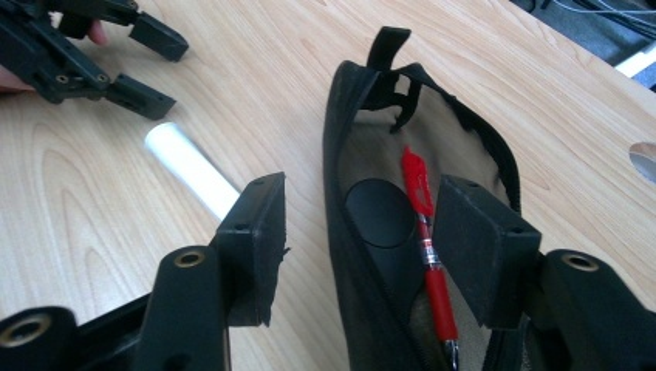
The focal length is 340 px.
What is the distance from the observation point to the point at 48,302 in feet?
0.603

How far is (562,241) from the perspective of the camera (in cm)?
23.0

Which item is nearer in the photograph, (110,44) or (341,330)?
(341,330)

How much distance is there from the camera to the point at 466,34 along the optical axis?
346 millimetres

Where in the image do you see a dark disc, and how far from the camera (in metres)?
(379, 211), 0.220 metres

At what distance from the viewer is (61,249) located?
199 millimetres

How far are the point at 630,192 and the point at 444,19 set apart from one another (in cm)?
23.4

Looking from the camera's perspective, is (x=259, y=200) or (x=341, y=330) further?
(x=341, y=330)

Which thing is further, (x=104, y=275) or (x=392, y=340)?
(x=104, y=275)

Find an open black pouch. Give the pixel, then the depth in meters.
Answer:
(364, 186), 0.228 meters

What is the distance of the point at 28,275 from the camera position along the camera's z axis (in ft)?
0.624

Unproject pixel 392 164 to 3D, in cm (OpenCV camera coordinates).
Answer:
(4.8, -1.5, 25.0)

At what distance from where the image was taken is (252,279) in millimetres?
74

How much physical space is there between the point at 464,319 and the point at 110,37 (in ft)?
1.178

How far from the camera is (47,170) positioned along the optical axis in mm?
225

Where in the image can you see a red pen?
[429,255]

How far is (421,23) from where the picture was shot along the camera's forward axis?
34.9cm

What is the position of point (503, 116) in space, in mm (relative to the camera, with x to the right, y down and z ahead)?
(152, -59, 289)

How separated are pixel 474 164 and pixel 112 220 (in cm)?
22.2

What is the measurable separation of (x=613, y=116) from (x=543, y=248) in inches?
6.66
